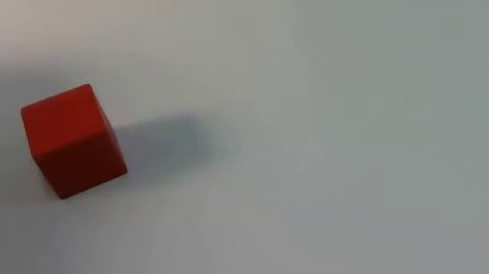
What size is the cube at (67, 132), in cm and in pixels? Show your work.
Actual size ≈ 6.8 cm
Endpoints: (53, 96), (90, 187)
Apparent size = √((90 - 53)² + (187 - 96)²) = 98 px
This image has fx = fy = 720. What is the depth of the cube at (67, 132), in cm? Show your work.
Depth = focal length · actual size / apparent size = 720 · 6.8 / 98 = 50.0 cm
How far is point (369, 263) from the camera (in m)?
0.455
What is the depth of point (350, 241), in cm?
46.7
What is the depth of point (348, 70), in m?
0.571
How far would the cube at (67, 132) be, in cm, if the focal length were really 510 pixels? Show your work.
Depth = focal length · actual size / apparent size = 510 · 6.8 / 98 = 35.4 cm
